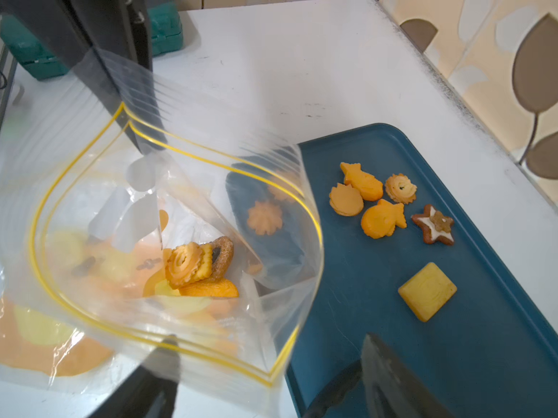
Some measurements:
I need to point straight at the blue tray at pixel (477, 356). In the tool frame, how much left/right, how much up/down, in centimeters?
20.6cm right, 13.7cm down
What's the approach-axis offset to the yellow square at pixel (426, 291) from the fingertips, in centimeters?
about 12.9cm
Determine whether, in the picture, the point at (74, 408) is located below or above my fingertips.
below
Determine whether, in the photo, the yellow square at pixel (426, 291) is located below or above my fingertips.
above
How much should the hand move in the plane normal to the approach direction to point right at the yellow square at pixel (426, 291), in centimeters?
16.4cm right, 9.3cm down
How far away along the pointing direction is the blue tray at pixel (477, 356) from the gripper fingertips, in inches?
about 3.7in
